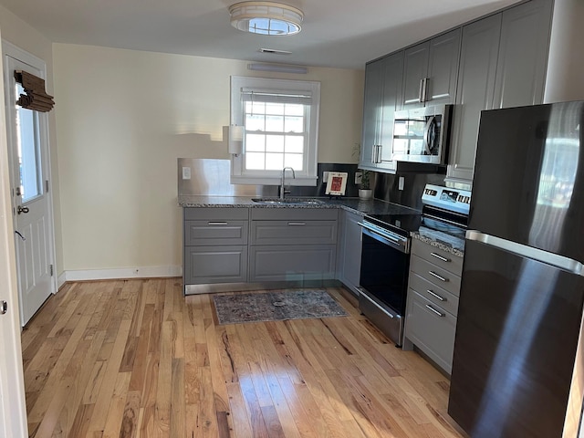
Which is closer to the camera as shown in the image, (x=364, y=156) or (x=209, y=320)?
(x=209, y=320)

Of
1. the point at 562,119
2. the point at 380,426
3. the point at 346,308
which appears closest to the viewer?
the point at 562,119

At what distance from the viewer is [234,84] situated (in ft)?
14.6

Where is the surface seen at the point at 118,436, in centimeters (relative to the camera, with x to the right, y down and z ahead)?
(-85, 107, 210)

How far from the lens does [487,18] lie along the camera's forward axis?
8.86 ft

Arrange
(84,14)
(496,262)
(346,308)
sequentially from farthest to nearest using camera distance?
(346,308), (84,14), (496,262)

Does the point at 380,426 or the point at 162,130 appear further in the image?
the point at 162,130

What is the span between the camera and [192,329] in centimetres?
336

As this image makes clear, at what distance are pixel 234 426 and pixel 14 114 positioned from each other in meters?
2.69

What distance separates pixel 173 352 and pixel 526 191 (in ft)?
7.87

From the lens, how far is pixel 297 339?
3.25 metres

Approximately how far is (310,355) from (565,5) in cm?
258

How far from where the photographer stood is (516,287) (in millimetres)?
1794

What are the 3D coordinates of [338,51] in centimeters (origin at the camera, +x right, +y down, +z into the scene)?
(42, -152, 388)

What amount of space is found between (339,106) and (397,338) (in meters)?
2.70

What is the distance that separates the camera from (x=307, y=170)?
479 centimetres

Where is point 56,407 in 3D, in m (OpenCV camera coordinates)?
(-1.27, 1.01, 2.30)

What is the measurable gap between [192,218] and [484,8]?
2779mm

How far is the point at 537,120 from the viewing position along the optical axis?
1.71 m

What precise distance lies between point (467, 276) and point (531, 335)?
42cm

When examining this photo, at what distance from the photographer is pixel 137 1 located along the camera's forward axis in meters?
2.69

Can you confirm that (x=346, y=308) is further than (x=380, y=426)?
Yes

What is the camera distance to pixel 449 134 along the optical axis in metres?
3.05
